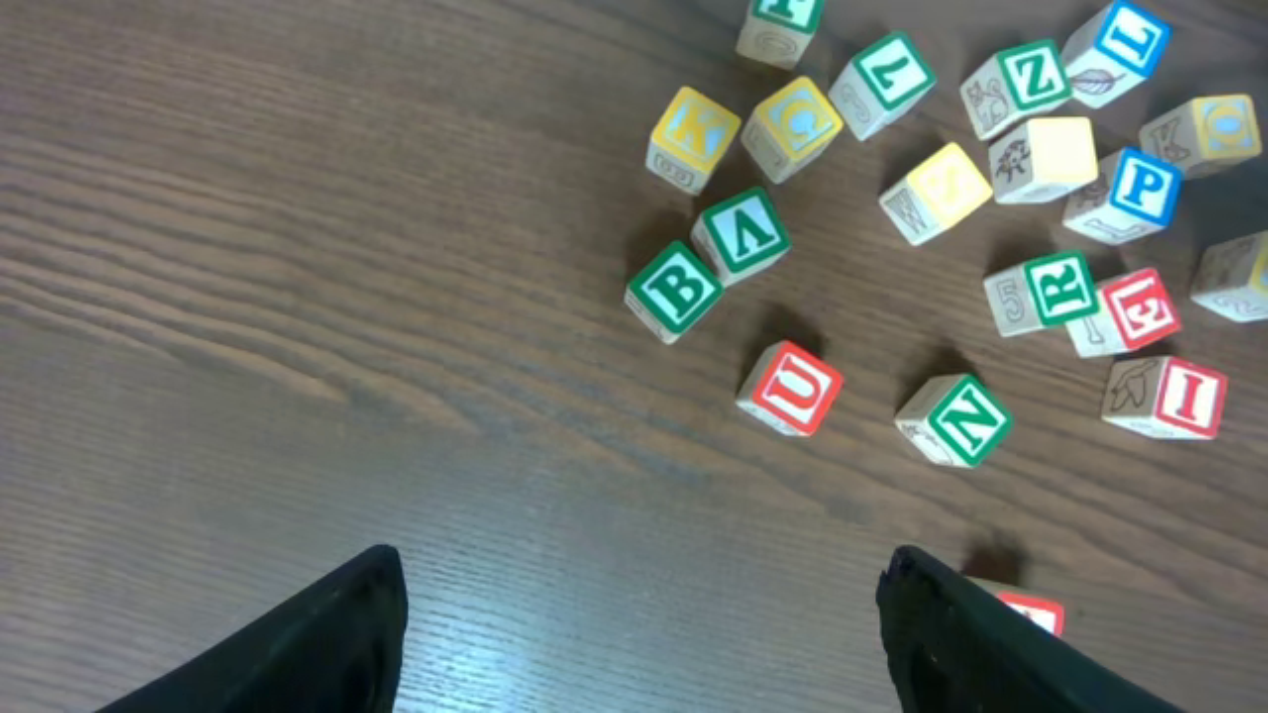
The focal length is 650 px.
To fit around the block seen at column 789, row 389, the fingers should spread 3.4 centimetres.
